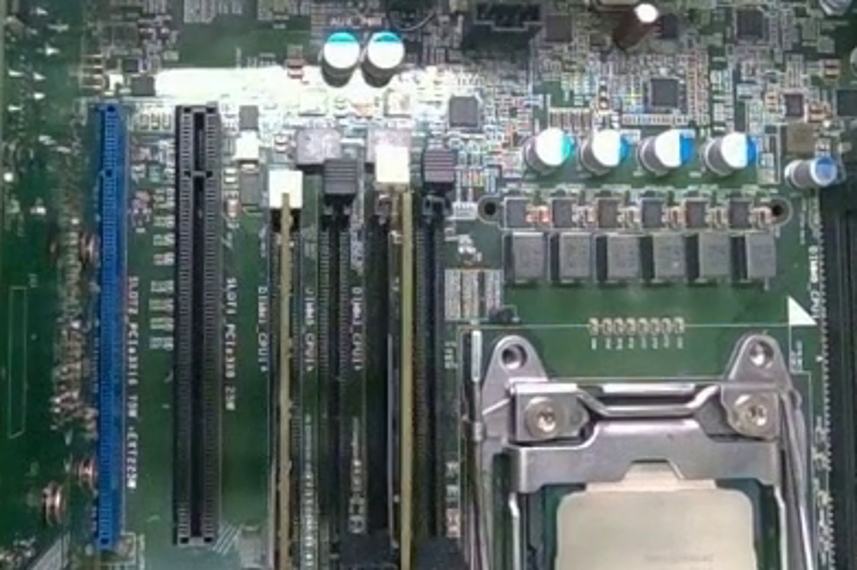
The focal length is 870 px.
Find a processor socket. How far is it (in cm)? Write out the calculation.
Location: (649, 546)
Edges: (555, 563), (757, 566)
Apparent size = sqrt((757 - 555)**2 + (566 - 563)**2) = 202 px
True size ~ 4.3 cm
Depth = focal length * true size / apparent size = 870 * 4.3 / 202 = 18.5 cm
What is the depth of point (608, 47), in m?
0.196
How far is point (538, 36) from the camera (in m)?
0.195
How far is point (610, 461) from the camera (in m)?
0.183
